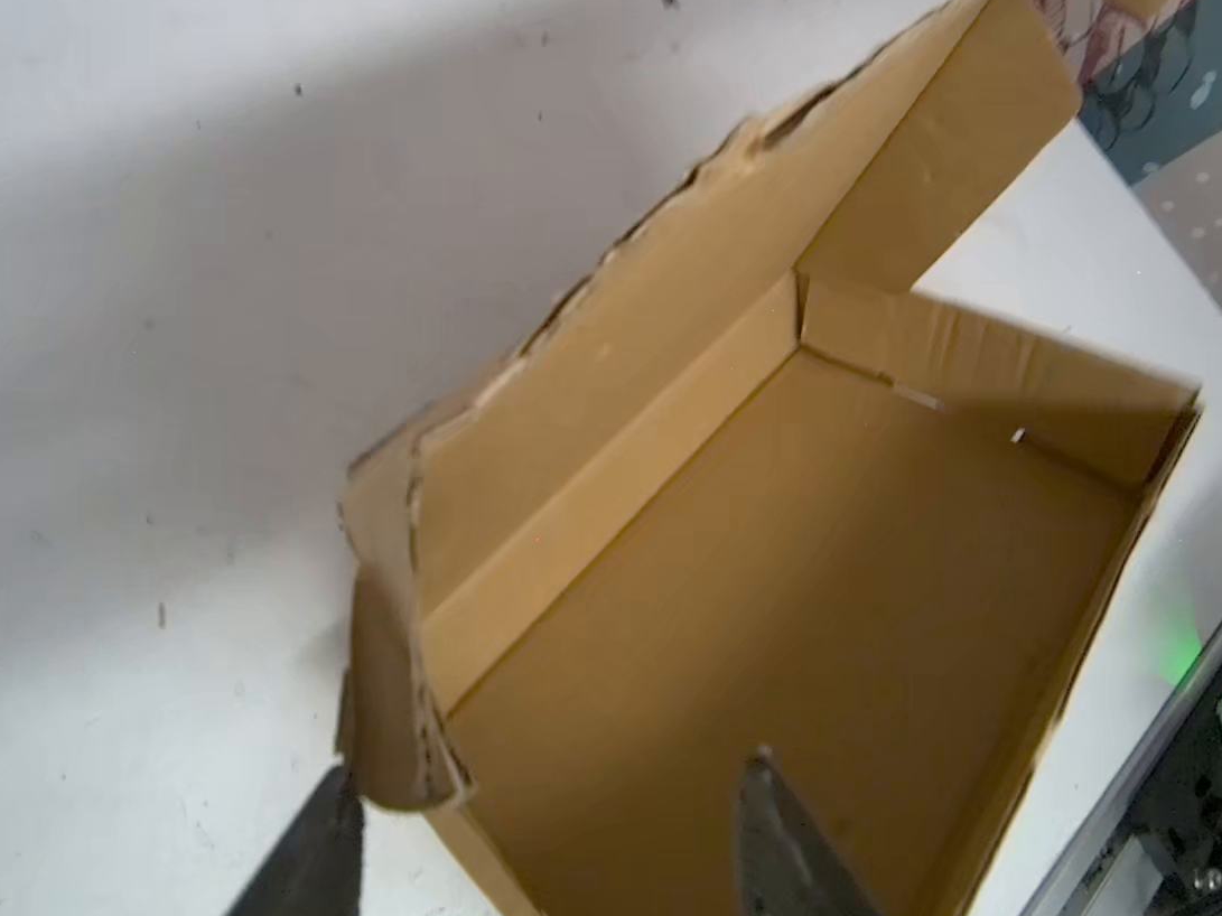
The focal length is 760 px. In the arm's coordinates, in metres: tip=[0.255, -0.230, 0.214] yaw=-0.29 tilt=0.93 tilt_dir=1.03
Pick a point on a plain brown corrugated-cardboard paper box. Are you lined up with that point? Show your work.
Plain brown corrugated-cardboard paper box: at (777, 511)
Where the gripper would land if lowered straight down: (358, 756)
Error right in the image ≈ 0.155 m
Error up in the image ≈ 0.084 m
Image right, in the arm's axes = (cos(yaw), sin(yaw)) = (cos(-0.29), sin(-0.29)) = (0.958, -0.286)
Image up, in the arm's axes = (-sin(yaw), cos(yaw)) = (0.286, 0.958)
Move = error right × image right + error up × image up = 0.155 × (0.958, -0.286) + 0.084 × (0.286, 0.958) = (0.173, 0.036) m
Target = tip + move = (0.255, -0.230) + (0.173, 0.036) = (0.428, -0.194) m
Distance to move = √(0.173² + 0.036²) = 0.177 m
Lined up (within 0.02 m)? 0.177 ≥ 0.02, so no
